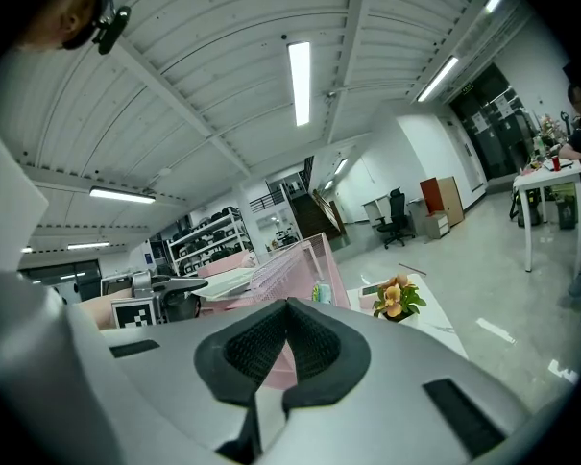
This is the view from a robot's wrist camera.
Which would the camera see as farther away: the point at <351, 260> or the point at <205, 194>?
the point at <205, 194>

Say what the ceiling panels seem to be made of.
Corrugated metal

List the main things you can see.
Gripper jaws, potted flower, pink mesh basket, black office chair, shelves, white table, cabinets, ceiling lights

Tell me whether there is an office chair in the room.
Yes, there is a black office chair in the room.

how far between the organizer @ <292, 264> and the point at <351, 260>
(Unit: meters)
roughly 2.78 m

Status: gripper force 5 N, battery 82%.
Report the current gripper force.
The gripper force is 5 N.

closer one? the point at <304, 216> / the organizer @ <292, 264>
the organizer @ <292, 264>

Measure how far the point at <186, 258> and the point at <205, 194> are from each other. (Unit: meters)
roughly 1.66 m

